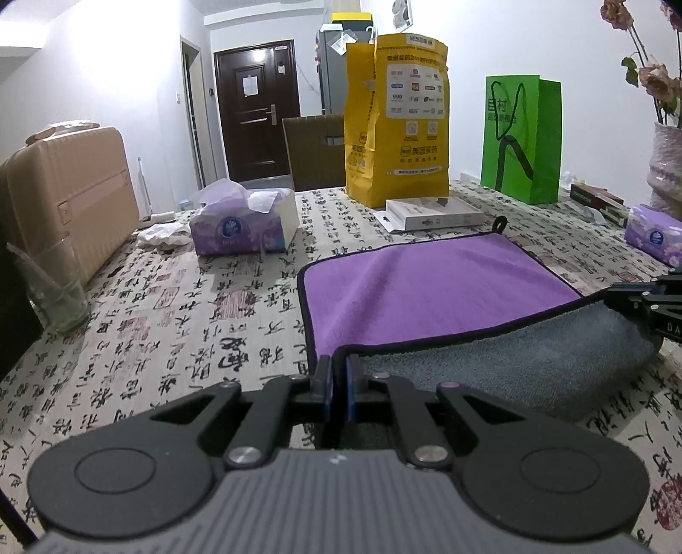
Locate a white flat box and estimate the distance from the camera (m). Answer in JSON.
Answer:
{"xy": [435, 213], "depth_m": 0.441}

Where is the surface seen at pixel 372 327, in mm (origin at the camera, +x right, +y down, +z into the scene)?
(27, 36, 258)

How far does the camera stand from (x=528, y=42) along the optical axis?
0.766 meters

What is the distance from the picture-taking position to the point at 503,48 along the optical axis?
91.8 cm

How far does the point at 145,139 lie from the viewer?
2.140 metres

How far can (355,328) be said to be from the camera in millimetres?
257

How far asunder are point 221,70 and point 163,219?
4394 mm

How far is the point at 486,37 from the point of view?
98.8 centimetres

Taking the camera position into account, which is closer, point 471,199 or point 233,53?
point 471,199

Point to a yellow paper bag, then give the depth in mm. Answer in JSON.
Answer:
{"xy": [397, 124], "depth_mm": 463}

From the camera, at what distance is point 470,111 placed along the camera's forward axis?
134.7 cm

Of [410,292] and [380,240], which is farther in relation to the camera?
[380,240]

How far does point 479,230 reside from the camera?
43.6cm

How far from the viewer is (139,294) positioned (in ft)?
1.135

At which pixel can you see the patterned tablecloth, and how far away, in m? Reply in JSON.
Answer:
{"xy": [171, 333], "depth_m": 0.277}

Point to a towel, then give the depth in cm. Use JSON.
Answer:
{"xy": [426, 290], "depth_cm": 30.0}

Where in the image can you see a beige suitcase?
[64, 196]

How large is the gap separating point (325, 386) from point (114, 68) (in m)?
3.161

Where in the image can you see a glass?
(56,298)

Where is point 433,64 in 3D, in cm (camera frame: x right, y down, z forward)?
(15.9, -36.6, 42.4)

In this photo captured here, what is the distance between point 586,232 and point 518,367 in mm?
430

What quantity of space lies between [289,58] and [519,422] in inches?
192.74

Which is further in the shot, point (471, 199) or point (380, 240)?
point (471, 199)
